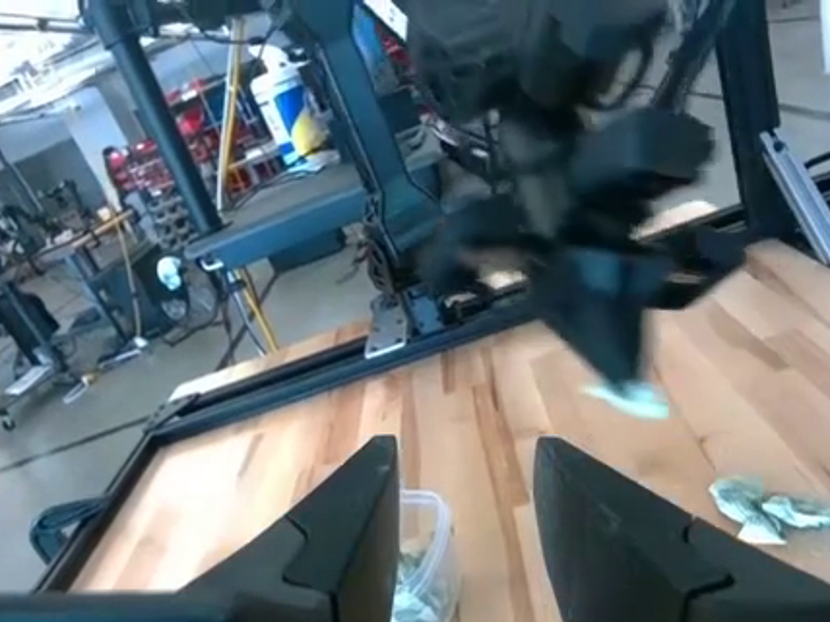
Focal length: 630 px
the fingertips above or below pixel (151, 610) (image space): above
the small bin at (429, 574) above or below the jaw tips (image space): below
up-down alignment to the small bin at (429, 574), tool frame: 6.8 inches down
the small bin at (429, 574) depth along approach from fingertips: 7.2 inches
